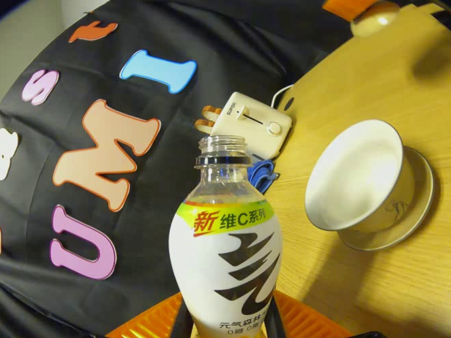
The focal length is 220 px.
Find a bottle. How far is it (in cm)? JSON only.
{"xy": [225, 232], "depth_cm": 8.1}
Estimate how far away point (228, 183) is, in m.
0.10
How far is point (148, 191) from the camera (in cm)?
68.3
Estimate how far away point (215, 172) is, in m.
0.10
